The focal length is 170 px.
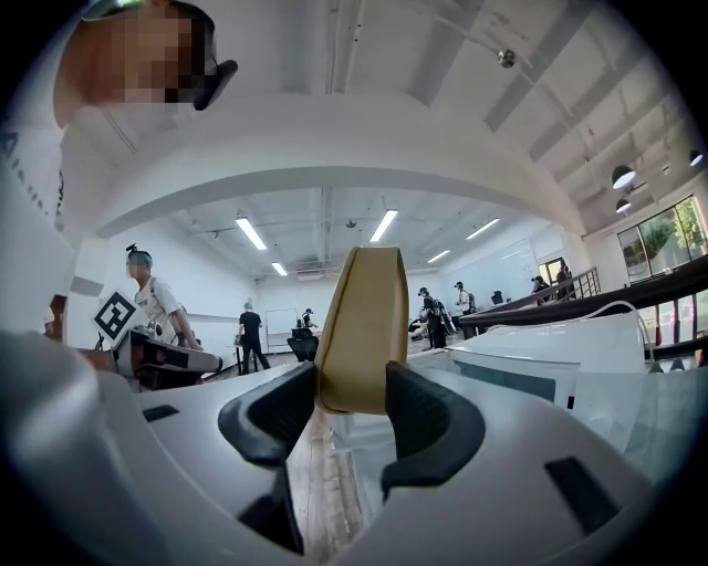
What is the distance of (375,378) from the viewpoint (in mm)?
91

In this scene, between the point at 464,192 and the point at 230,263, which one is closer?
the point at 464,192

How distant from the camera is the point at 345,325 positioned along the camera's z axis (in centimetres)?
10.4

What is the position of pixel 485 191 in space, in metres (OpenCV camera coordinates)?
(1.415, -0.952, 1.397)

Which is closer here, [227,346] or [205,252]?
[205,252]

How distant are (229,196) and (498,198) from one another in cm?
276.4

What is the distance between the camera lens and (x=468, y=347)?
375 millimetres

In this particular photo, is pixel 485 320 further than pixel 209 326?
No

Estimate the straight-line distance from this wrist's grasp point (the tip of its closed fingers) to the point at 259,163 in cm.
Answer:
141.5

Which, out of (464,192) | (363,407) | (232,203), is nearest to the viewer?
(363,407)

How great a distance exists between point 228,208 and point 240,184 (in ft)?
7.809

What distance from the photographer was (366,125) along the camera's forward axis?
47.79 inches

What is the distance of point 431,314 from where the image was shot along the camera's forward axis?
10.918ft

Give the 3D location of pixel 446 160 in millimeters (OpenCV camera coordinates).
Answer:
(897, -1152, 1286)

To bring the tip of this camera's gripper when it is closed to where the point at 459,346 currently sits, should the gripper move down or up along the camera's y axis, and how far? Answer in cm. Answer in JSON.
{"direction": "down", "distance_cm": 13.3}

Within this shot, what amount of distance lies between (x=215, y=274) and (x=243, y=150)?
3.841m

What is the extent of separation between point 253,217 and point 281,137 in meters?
2.600

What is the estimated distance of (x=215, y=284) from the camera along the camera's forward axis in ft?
11.729

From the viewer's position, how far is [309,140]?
1.072m

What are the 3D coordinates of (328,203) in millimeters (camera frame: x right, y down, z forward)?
(-517, -1587, 3273)

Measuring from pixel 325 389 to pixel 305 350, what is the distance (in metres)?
2.583

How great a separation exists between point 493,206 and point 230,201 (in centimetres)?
621.3

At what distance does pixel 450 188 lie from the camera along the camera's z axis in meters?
1.369

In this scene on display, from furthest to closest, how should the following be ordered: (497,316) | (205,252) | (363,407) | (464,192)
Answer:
(205,252) > (464,192) > (497,316) > (363,407)

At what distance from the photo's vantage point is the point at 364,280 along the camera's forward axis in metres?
0.119

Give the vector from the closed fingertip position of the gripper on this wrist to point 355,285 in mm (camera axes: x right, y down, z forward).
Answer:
(9, -49, 11)

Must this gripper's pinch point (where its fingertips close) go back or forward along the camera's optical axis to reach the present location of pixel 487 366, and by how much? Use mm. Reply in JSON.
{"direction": "forward", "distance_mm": 179}
